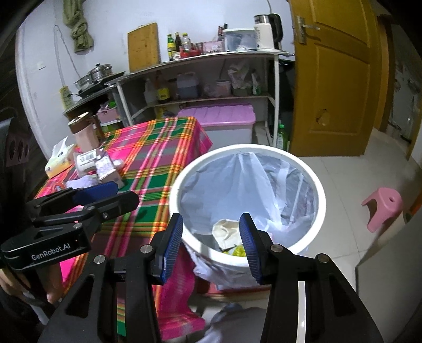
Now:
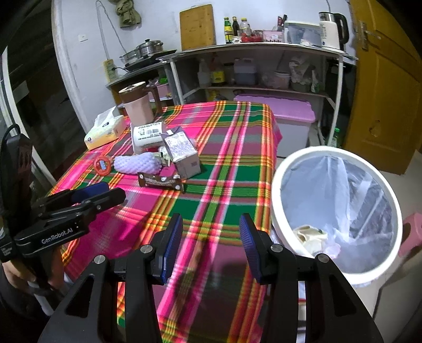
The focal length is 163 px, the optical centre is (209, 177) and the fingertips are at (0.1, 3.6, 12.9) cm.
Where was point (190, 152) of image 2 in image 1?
[110, 171]
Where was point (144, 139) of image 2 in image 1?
[85, 165]
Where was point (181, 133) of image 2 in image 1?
[106, 157]
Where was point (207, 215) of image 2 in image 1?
[124, 219]
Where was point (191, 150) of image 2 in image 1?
[111, 169]
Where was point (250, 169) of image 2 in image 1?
[160, 177]
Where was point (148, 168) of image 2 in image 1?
[88, 188]
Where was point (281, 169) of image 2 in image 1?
[183, 173]
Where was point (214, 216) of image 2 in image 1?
[128, 218]
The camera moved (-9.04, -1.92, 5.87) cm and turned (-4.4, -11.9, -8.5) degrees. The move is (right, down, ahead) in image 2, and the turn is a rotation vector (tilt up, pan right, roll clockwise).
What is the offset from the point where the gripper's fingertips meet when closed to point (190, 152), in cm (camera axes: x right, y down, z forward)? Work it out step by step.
In image 1: (110, 171)
Lens distortion: too large to triangulate
Estimated depth ≈ 22.1 cm
Right of the camera = (x − centre x) × depth / focal length = (190 − 209) × 22.1 / 163 = -2.6 cm
Down from the camera = (y − centre y) × depth / focal length = (152 − 177) × 22.1 / 163 = -3.4 cm
Offset = (right, down, depth) − fingertips = (-2.6, -3.4, 22.1) − (0.1, 3.6, 12.9) = (-2.7, -7.0, 9.2) cm
Is that point where the fingertips would close? no
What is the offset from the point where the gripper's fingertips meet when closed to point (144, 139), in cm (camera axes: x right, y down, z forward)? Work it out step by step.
In image 1: (85, 165)
Lens distortion: too large to triangulate
Estimated depth ≈ 27.8 cm
Right of the camera ≈ -12.0 cm
Down from the camera ≈ -6.9 cm
Offset = (right, down, depth) − fingertips = (-12.0, -6.9, 27.8) − (0.1, 3.6, 12.9) = (-12.1, -10.5, 14.9) cm
Is that point where the fingertips would close? no
